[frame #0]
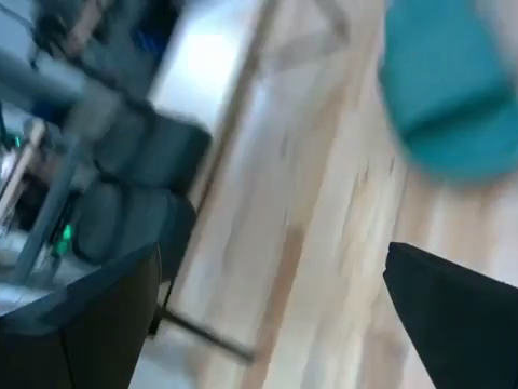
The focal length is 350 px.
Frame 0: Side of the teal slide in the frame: right.
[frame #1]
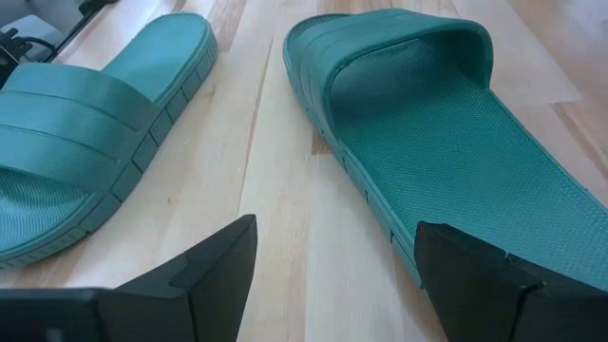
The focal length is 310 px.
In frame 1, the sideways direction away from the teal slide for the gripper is right.
